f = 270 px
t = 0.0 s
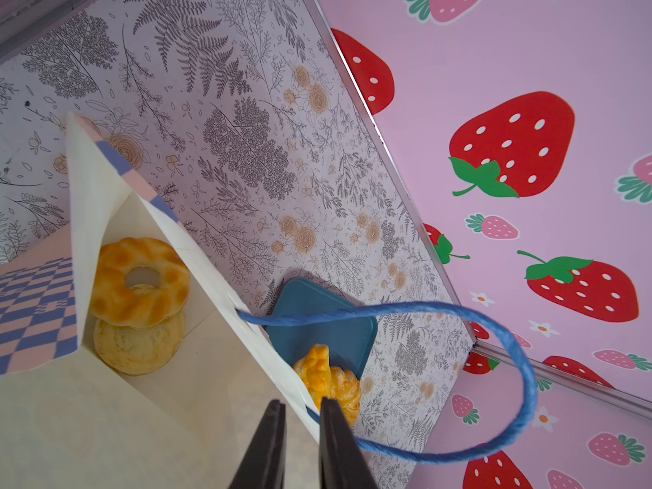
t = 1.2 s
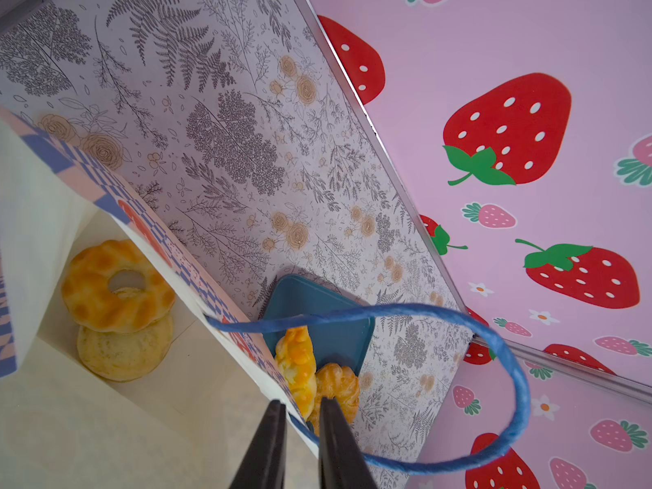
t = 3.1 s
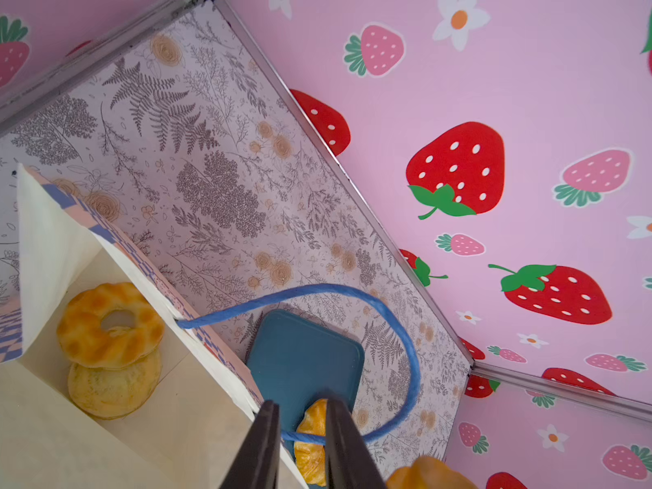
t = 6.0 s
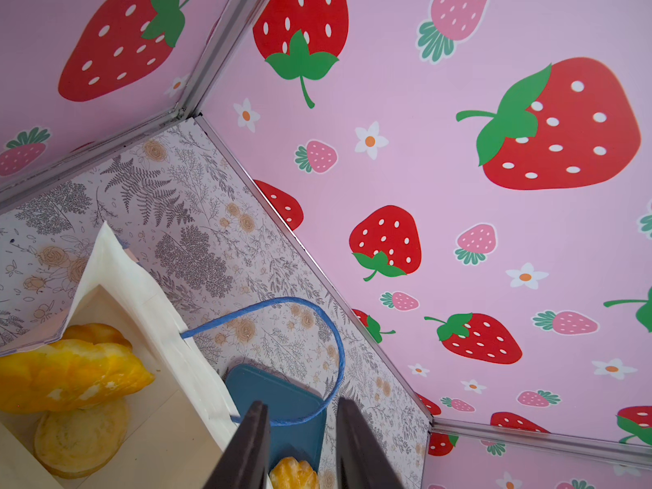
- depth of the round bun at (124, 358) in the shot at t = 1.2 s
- Maybe 10.4 in.
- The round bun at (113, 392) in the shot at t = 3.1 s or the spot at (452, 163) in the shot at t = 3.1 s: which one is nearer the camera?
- That's the round bun at (113, 392) in the shot at t = 3.1 s.
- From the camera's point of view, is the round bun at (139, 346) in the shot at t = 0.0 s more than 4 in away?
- yes
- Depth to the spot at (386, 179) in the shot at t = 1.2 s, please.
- Roughly 22.3 in from the viewpoint.
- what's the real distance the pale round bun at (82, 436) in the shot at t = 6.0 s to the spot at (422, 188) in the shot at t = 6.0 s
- About 23.0 in.
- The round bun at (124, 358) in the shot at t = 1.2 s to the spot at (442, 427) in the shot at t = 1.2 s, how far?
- Roughly 34.8 in in a straight line.
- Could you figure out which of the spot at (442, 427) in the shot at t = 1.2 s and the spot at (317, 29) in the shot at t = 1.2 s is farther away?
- The spot at (442, 427) in the shot at t = 1.2 s is farther.
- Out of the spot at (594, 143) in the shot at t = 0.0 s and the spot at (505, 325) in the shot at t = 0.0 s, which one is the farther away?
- I think the spot at (505, 325) in the shot at t = 0.0 s.
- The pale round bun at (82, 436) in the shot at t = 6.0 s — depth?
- 11.1 in.
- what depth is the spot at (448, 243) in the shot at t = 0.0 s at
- It's 26.7 in away.
